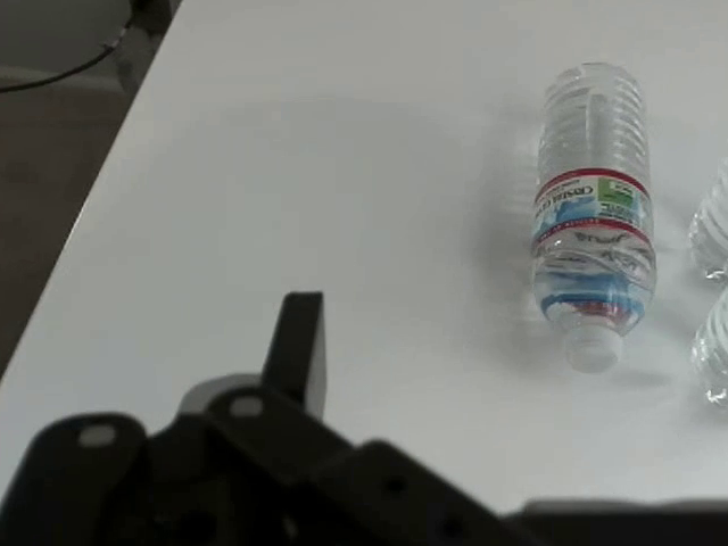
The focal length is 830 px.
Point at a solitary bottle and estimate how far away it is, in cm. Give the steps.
Pixel: (595, 270)
Edge pixels: (535, 217), (651, 217)
Size in pixels = 651 − 535 = 116 px
True size ≈ 5.7 cm
Distance from the camera = focal length × true size ÷ size in pixels = 830 × 5.7 ÷ 116 = 40.8 cm
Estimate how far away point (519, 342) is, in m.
0.44
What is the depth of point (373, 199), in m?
0.49
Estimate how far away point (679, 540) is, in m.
0.09
